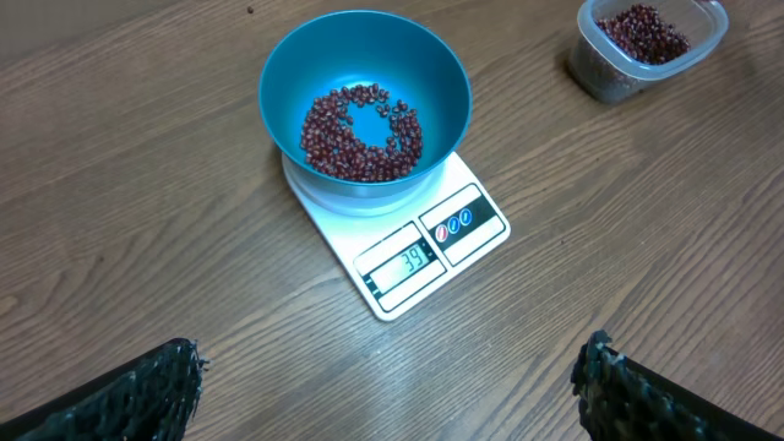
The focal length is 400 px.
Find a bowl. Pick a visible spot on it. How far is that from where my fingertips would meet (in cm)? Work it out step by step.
Where the fingertips would meet: at (390, 362), depth ≈ 9.5 cm
Bowl: at (355, 48), depth ≈ 36.1 cm
Ahead = object depth - fingertip depth = 36.1 - 9.5 = 26.6 cm
Right of the fingertips ≈ -3.4 cm
Down from the fingertips ≈ -19.1 cm
Total distance = sqrt(ahead^2 + right^2 + down^2) = sqrt(26.6^2 + (-3.4)^2 + (-19.1)^2) = 32.9 cm
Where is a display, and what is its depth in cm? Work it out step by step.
Location: (409, 261)
Opposite edges: (376, 284), (423, 252)
Size in pixels = sqrt((423 - 376)^2 + (284 - 252)^2) = 57 px
Physical size ≈ 5.0 cm
Distance from the camera = focal length * physical size / size in pixels = 400 * 5.0 / 57 = 35.1 cm
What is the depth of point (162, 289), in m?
0.341
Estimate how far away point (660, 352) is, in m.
0.364
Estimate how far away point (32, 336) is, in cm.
31.8
